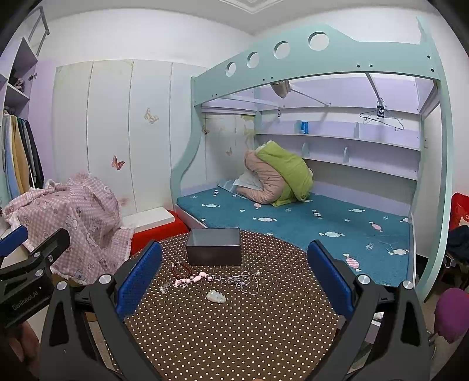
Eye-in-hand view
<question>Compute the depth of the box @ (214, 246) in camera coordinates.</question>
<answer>43.5 cm</answer>
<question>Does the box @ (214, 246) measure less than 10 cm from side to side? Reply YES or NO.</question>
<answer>NO</answer>
